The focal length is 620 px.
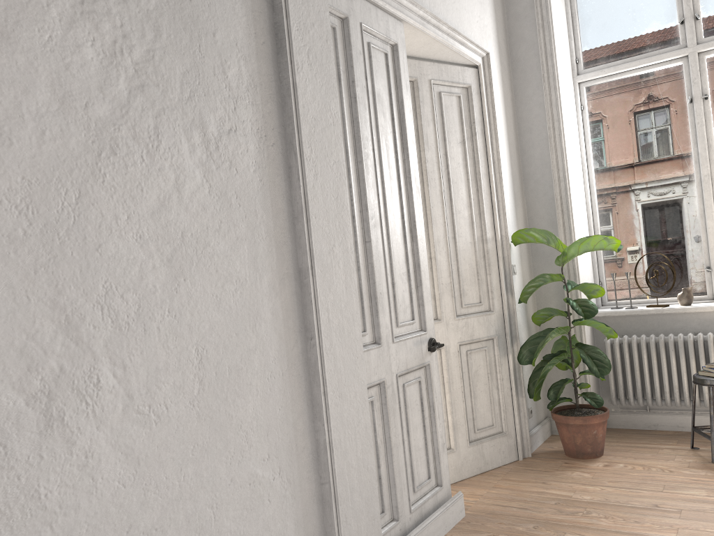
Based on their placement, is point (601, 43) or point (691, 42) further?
point (601, 43)

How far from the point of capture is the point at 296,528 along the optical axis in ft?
7.68

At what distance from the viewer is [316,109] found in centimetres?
269

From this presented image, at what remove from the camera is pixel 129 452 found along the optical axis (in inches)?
69.7

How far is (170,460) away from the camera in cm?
189

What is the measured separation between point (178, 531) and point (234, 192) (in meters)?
1.13

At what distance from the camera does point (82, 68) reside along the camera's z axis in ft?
5.76

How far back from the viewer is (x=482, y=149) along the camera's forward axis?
14.4ft

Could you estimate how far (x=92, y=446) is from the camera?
5.50ft

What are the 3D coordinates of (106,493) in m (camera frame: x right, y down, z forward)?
(-0.69, 0.60, 1.70)

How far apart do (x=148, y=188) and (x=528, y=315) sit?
3560mm

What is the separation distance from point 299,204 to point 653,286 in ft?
11.3

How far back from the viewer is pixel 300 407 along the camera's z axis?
95.4 inches

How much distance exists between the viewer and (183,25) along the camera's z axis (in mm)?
2092

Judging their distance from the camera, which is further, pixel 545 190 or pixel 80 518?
pixel 545 190

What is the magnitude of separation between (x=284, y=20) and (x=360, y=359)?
147 centimetres

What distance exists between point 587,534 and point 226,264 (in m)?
2.31

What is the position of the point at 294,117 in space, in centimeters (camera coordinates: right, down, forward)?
(-25, -62, 247)

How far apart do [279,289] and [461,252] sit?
6.98ft

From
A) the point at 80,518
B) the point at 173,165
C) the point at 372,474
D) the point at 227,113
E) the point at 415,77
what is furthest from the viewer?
the point at 415,77

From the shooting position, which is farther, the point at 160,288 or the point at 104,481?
the point at 160,288

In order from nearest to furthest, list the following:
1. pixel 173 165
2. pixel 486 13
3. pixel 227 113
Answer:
pixel 173 165 → pixel 227 113 → pixel 486 13

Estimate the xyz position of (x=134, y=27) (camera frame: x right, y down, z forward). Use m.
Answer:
(-0.69, -0.76, 1.92)
